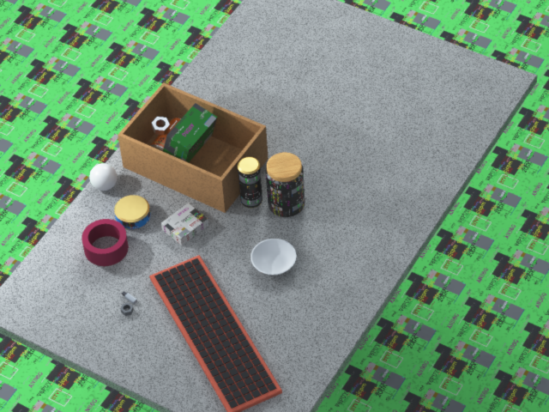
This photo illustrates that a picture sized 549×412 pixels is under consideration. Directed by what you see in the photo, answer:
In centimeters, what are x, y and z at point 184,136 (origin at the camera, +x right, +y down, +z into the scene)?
(-21.7, -16.6, 415.4)

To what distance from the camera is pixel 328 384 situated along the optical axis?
385.4cm

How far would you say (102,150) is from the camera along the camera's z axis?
17.283 ft

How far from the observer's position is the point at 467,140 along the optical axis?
4296mm

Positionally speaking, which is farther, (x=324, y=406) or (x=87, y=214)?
(x=324, y=406)

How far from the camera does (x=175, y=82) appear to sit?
14.651 ft

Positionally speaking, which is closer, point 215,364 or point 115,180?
point 215,364

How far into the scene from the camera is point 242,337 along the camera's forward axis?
3.92 metres

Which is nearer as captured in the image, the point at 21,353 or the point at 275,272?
the point at 275,272

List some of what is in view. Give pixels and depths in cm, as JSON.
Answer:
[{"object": "box", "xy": [184, 224], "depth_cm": 412.9}, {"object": "can", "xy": [132, 212], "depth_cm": 414.9}]

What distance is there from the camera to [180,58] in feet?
18.06

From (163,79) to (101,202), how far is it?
1.29 meters

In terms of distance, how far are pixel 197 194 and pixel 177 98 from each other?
0.889 ft

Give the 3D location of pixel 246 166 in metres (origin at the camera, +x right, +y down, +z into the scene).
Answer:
(-0.066, -0.092, 4.094)

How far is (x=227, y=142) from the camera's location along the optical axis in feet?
14.17

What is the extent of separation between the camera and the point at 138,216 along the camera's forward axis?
413.9 centimetres

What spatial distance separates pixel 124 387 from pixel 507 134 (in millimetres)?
1828

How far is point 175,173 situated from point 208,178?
0.349 feet
